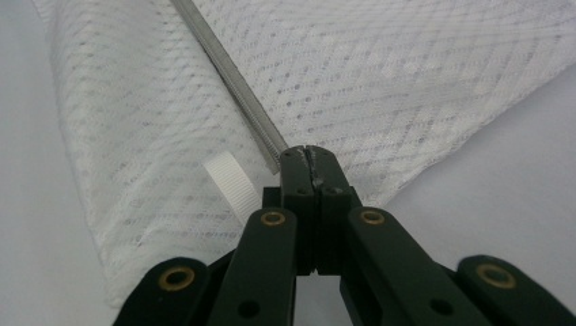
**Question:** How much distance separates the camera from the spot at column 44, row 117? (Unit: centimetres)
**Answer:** Looks like 15.7 cm.

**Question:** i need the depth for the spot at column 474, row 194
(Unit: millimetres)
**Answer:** About 101 mm from the camera.

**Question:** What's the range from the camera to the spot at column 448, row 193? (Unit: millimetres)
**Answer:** 103 mm or so.

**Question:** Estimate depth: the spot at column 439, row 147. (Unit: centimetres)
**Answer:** Close to 10.7 cm.

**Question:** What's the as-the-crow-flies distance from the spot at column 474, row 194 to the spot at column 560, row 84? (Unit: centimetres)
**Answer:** approx 5.5 cm

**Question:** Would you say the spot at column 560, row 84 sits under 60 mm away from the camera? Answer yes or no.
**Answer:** no

